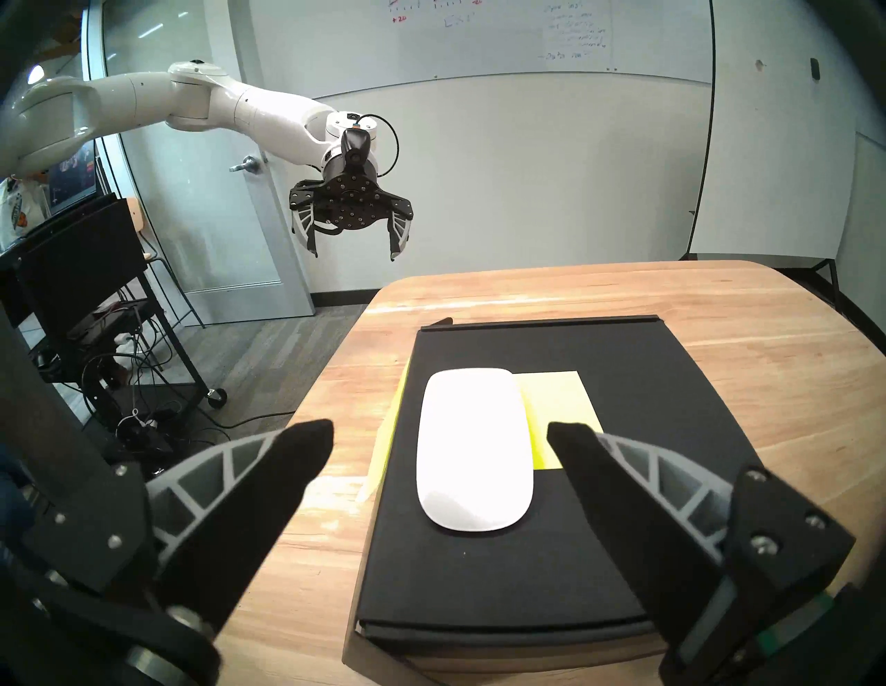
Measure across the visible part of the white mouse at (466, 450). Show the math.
Physical span ≈ 5.8 cm
Edge pixels: (417, 450), (531, 450)
Span in the image = 531 − 417 = 114 px
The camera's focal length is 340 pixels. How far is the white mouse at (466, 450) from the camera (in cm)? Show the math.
Depth = focal length × physical span / span in the image = 340 × 5.8 / 114 = 17.3 cm
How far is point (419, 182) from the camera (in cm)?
180.6
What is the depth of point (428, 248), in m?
2.021
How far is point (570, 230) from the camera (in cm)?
188.1
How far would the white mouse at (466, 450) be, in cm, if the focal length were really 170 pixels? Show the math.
Depth = focal length × physical span / span in the image = 170 × 5.8 / 114 = 8.6 cm
